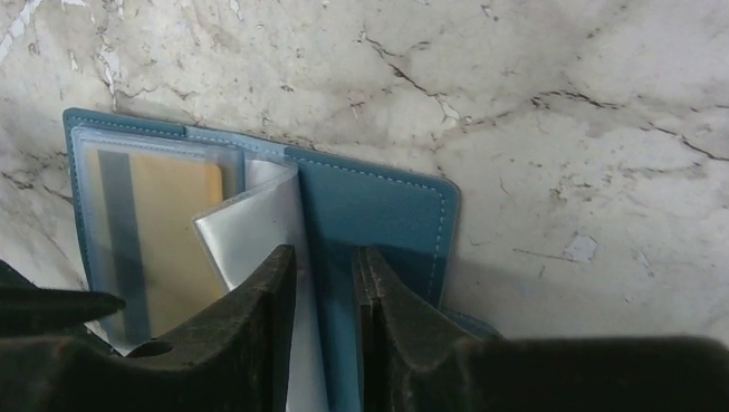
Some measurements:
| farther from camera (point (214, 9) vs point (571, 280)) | Point (214, 9) |
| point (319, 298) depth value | 17 cm |
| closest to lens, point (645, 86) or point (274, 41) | Point (645, 86) |
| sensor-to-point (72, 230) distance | 24 cm |
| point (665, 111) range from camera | 11 cm |
